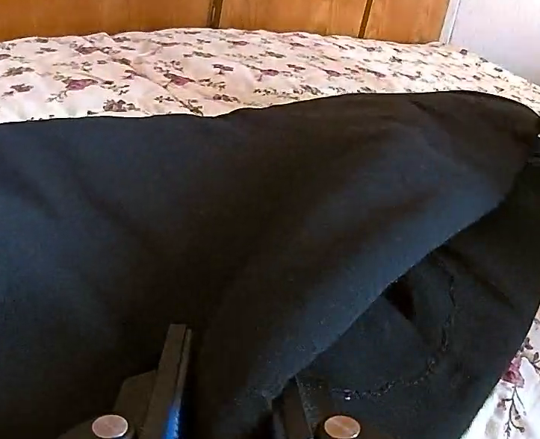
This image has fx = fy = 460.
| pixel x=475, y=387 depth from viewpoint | 140 mm |
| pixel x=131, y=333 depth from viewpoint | 123 mm |
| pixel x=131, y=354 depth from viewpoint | 118 mm |
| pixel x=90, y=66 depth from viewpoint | 353 mm |
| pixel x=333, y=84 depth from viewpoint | 457 mm |
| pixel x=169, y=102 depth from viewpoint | 317 mm |
